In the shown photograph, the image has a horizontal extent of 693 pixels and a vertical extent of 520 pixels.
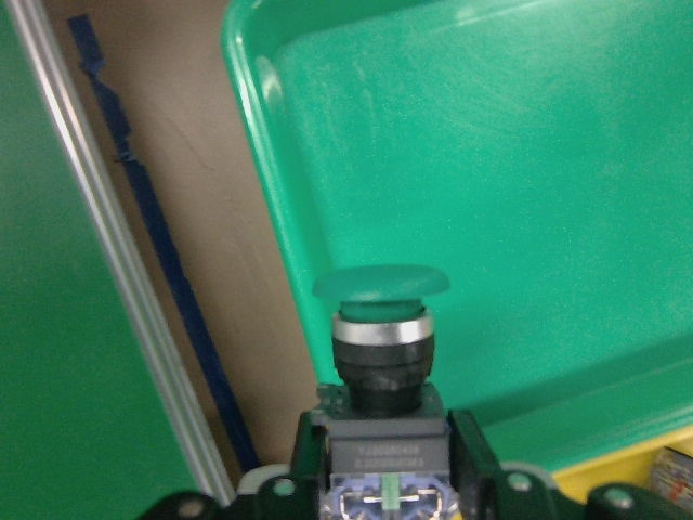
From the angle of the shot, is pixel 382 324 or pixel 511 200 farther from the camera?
pixel 511 200

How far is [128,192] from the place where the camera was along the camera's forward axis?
0.239 meters

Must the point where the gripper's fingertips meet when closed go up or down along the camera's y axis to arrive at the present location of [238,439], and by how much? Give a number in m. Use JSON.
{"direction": "down", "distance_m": 0.031}

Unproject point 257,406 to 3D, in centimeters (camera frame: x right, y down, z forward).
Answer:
(-4.5, 7.3, 24.9)

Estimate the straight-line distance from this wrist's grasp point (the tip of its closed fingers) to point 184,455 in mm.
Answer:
74

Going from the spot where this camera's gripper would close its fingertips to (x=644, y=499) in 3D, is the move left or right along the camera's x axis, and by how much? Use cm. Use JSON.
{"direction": "right", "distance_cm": 4.9}

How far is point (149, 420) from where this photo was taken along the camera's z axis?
17.9cm

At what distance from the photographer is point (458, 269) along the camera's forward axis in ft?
0.811

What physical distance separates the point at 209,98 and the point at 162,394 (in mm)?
139

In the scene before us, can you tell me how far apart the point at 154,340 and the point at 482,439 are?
118 mm

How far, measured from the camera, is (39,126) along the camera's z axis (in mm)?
172

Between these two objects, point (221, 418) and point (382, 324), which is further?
point (221, 418)

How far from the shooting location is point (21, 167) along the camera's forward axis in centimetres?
17.2

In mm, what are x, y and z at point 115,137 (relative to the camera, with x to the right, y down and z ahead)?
(-110, -58, 238)

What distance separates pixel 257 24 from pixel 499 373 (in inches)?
7.82

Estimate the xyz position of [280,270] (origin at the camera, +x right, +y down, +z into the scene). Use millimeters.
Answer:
(-33, 5, 247)

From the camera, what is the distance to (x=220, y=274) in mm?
245

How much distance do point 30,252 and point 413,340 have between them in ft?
0.441

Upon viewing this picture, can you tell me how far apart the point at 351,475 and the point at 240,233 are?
0.144 meters

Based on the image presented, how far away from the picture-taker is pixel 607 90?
250mm

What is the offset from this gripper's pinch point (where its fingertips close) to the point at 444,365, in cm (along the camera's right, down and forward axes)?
(3.5, -0.6, 8.8)

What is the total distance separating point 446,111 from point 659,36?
0.116 metres

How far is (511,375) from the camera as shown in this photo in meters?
0.252

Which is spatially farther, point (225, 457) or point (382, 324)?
point (225, 457)

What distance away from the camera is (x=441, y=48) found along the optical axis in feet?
0.792
